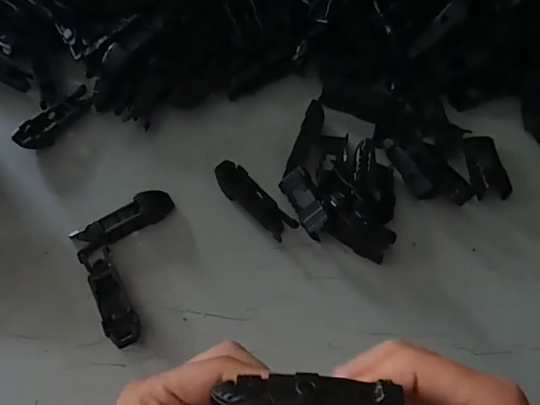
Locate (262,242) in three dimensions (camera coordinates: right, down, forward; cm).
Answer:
(-0.5, 2.8, 32.0)

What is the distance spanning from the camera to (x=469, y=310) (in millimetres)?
312

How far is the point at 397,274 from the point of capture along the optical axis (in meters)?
0.319

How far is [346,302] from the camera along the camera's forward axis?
308 millimetres

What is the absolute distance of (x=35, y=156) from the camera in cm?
34.3

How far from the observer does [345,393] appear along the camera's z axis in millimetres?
176

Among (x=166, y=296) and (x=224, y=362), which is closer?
(x=224, y=362)

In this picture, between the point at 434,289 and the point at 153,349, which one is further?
the point at 434,289

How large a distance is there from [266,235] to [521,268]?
0.599 ft

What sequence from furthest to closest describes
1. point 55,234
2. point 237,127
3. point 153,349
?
1. point 237,127
2. point 55,234
3. point 153,349

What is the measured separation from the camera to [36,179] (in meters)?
0.334

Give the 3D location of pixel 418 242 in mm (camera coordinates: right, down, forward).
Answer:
(108, 29, 333)

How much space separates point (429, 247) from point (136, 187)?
22.3cm

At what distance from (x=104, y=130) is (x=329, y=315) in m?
0.224

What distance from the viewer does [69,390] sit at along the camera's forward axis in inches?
10.48

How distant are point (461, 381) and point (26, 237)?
0.280m

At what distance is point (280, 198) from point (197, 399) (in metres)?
0.171

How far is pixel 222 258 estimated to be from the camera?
0.312 metres

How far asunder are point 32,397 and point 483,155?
36.0 centimetres

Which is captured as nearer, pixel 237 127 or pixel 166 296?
pixel 166 296

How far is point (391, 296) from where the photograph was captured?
1.023ft

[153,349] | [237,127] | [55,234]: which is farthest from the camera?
[237,127]

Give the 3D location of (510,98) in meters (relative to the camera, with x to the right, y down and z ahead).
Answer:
(0.209, -0.091, 0.400)
